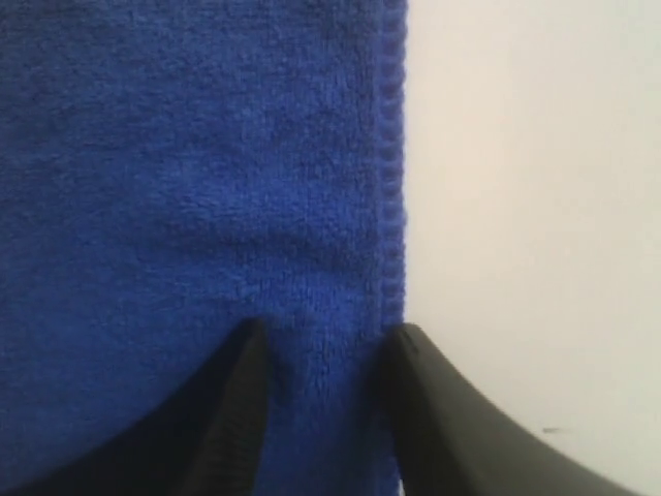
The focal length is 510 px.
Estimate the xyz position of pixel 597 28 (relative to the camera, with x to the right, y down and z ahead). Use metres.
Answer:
(0.060, -0.045, 0.116)

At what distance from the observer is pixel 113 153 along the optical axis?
0.121 m

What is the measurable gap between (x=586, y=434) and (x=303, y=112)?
0.108 meters

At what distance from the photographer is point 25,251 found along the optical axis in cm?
12.2

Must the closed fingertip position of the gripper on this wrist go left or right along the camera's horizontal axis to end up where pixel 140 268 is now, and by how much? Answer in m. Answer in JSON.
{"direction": "left", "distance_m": 0.045}

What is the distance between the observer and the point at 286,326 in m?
0.124

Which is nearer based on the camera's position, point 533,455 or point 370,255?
point 533,455

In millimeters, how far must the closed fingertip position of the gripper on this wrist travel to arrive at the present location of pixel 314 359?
5

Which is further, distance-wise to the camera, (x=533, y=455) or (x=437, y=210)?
(x=437, y=210)

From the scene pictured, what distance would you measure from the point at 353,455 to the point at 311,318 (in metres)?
0.037

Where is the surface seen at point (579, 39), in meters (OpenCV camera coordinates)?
(0.057, -0.042, 0.116)

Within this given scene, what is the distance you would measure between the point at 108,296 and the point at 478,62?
0.103m

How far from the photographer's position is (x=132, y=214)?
0.123 metres

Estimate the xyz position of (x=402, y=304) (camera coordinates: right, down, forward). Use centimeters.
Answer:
(1.8, 1.9, 12.5)

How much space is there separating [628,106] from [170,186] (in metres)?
0.108

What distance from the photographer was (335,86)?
120 millimetres

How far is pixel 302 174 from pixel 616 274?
80 mm

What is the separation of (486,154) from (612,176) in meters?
0.030

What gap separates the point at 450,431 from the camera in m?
0.074

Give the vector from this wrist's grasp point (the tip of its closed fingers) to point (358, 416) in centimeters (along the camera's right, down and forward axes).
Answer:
(0.8, 1.5, 0.7)

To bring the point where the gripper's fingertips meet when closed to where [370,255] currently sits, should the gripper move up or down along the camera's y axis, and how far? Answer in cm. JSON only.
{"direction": "up", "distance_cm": 2.5}

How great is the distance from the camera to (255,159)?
4.81 inches

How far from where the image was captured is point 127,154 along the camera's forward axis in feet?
0.396

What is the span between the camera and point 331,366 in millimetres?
125
